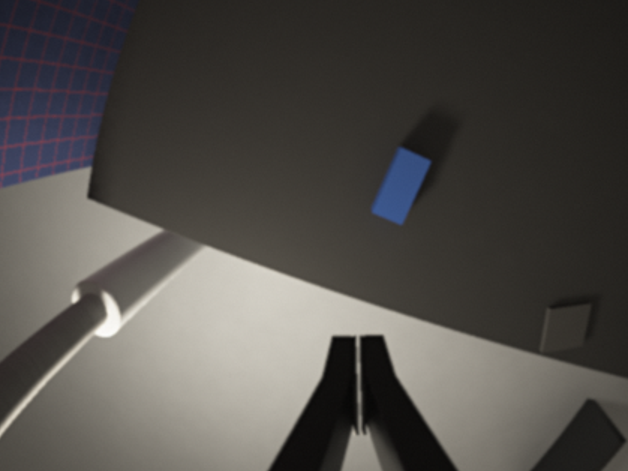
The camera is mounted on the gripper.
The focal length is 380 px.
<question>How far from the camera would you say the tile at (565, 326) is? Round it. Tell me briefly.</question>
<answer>Depth: 0.44 m.</answer>
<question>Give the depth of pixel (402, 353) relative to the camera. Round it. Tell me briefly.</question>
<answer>About 1.23 m from the camera.</answer>
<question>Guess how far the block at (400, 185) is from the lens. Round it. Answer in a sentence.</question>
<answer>I'd estimate 0.39 m.</answer>
